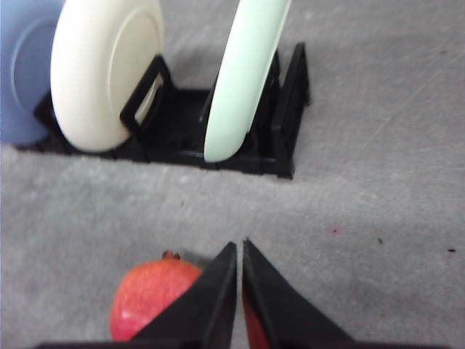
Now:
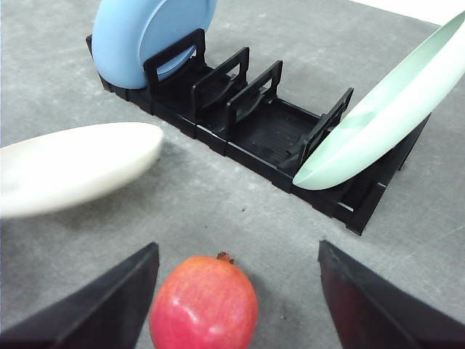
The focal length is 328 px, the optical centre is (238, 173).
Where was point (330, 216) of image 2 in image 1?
[261, 173]
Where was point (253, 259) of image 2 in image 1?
[204, 244]
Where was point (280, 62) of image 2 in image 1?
[159, 54]
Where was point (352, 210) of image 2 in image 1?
[274, 160]
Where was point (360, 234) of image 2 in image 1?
[291, 178]
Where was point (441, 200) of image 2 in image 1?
[353, 115]
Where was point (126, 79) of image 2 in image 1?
[26, 134]
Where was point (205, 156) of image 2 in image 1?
[132, 171]
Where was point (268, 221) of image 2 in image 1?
[207, 204]
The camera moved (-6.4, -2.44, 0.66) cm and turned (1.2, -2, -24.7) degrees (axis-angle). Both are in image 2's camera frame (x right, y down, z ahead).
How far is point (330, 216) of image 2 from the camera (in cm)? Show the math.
Same point in image 1: (261, 173)
Lens distortion: small
With the camera's turn undone = (261, 173) rotated by (-1.2, 2, 24.7) degrees = (269, 192)
Shift in x = 269 − 330 = -61 px
Pixels from centre = 269 − 238 = 31 px
Depth = (focal length × move right − pixels from centre × move ahead) / shift = (328 × (-6.4) − 31 × 0.66) / (-61) = (-2099.2 − 20.46) / (-61) = -2119.66 / (-61) = 34.7 cm
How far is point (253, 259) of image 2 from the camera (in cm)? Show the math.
Same point in image 1: (204, 244)
Lens distortion: small
With the camera's turn undone = (204, 244) rotated by (-1.2, 2, 24.7) degrees = (187, 232)
Shift in x = 187 − 253 = -66 px
Pixels from centre = 187 − 238 = -51 px
Depth = (focal length × move right − pixels from centre × move ahead) / shift = (328 × (-6.4) − (-51) × 0.66) / (-66) = (-2099.2 − (-33.66)) / (-66) = -2065.54 / (-66) = 31.3 cm
